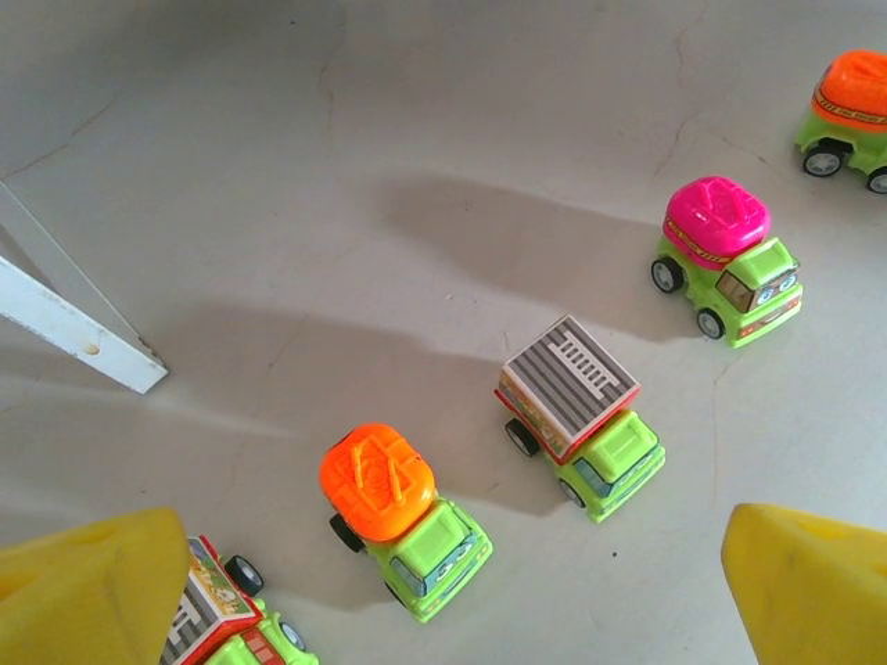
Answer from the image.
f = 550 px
Question: After rotating the picture a whole turn, is the orange-top truck at (404, 517) on the left or right of the pink-top truck at (728, 255)?
Answer: left

Question: Poking the pink-top truck at (728, 255) so it moves away from the image's vertical centre line: right or left side?
Answer: left

Question: If this photo were mirrored horizontally, would the grey-top truck at (575, 413) appear to the left or right of the orange-top truck at (404, 517)?
Answer: left

Question: If paint floods the photo upward from the bottom, does the grey-top truck at (575, 413) stay clear of it longer than the pink-top truck at (728, 255)?
Answer: no

